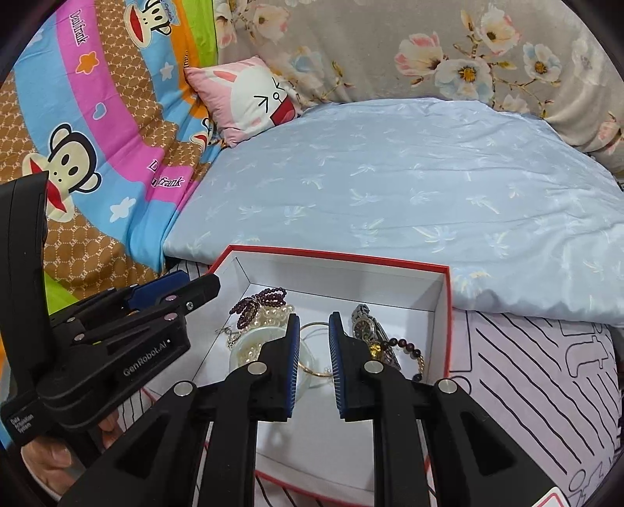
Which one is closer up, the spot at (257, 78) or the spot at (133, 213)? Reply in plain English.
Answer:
Should be the spot at (133, 213).
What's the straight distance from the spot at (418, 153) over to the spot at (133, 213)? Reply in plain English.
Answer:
Straight line: 22 in.
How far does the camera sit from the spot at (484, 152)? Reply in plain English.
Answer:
The depth is 15 in.
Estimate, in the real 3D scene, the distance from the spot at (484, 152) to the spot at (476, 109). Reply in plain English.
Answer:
My estimate is 15 in.
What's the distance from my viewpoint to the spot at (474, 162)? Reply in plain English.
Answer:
It's roughly 14 in from the lens.
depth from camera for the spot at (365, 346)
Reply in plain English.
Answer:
Somewhere near 4 in.
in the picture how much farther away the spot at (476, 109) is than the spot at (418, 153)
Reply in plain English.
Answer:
Depth difference is 6 in.
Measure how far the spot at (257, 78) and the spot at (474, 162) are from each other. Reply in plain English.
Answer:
About 30 in apart.
